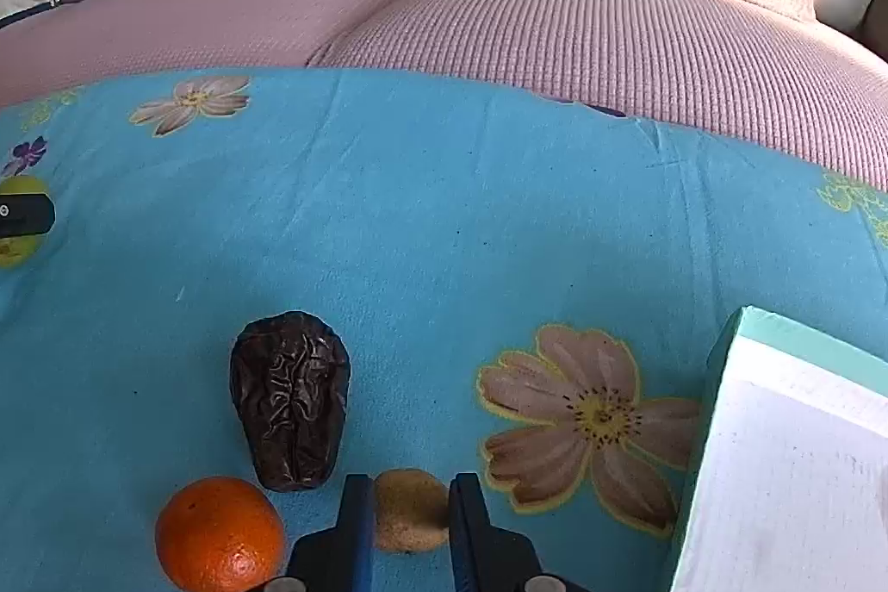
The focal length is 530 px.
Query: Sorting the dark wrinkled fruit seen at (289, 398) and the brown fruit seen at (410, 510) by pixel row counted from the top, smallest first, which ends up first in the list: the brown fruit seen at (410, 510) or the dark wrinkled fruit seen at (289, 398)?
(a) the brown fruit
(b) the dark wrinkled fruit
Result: (b) the dark wrinkled fruit
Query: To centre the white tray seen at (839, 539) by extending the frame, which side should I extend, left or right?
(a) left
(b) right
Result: (b) right
